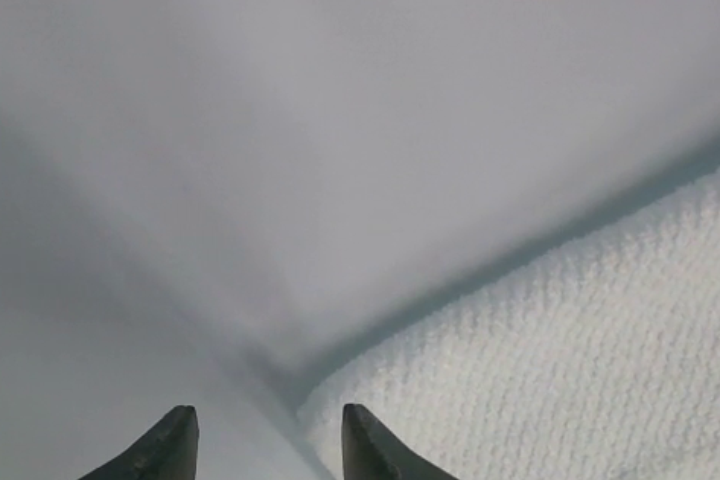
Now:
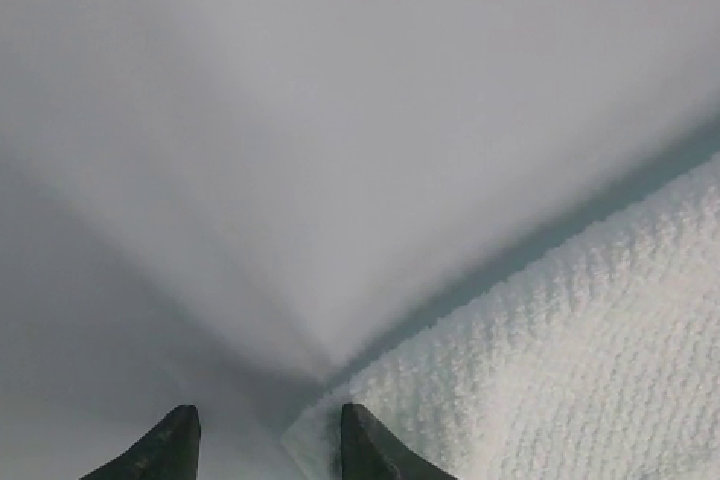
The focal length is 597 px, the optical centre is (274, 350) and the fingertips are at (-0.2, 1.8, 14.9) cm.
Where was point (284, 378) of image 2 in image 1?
[287, 367]
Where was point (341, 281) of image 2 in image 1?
[345, 278]
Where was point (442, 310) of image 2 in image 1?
[435, 304]
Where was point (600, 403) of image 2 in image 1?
[582, 401]
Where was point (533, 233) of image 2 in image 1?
[522, 246]
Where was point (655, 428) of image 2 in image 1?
[633, 429]
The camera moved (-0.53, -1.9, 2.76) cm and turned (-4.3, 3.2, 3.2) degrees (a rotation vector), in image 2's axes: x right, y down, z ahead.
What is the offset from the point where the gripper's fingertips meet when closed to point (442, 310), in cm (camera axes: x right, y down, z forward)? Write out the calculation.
Same point in image 1: (435, 304)
Lens distortion: small
With the camera's turn undone = (435, 304) rotated by (4.3, -3.2, -3.2) degrees = (397, 252)
Disparity in y = 252 - 310 = -58 px
Pixels from centre = 252 - 350 = -98 px
Depth = (focal length · move down - pixels from centre · move ahead) / disparity = (597 · (-1.9) - (-98) · 2.76) / (-58) = (-1134.3 - (-270.48)) / (-58) = -863.82 / (-58) = 14.9 cm
Right of the camera = (x - centre x) · depth / focal length = (442 - 274) · 14.9 / 597 = 4.2 cm
Down from the camera = (y - centre y) · depth / focal length = (310 - 350) · 14.9 / 597 = -1.0 cm
From the fingertips = (right, down, depth) - fingertips = (4.2, -1.0, 14.9) - (-0.2, 1.8, 14.9) = (4.4, -2.8, 0.0) cm
Would the fingertips close on that exact spot? no
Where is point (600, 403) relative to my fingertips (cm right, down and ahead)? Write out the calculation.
Same point in image 1: (582, 401)
Lens distortion: small
With the camera's turn undone = (582, 401) rotated by (4.3, -3.2, -3.2) degrees = (541, 339)
Disparity in y = 339 - 403 = -64 px
Pixels from centre = 339 - 350 = -11 px
Depth = (focal length · move down - pixels from centre · move ahead) / disparity = (597 · (-1.9) - (-11) · 2.76) / (-64) = (-1134.3 - (-30.36)) / (-64) = -1103.94 / (-64) = 17.2 cm
Right of the camera = (x - centre x) · depth / focal length = (600 - 274) · 17.2 / 597 = 9.4 cm
Down from the camera = (y - centre y) · depth / focal length = (403 - 350) · 17.2 / 597 = 1.5 cm
From the fingertips = (right, down, depth) - fingertips = (9.4, 1.5, 17.2) - (-0.2, 1.8, 14.9) = (9.6, -0.3, 2.3) cm
Would the fingertips close on that exact spot? no
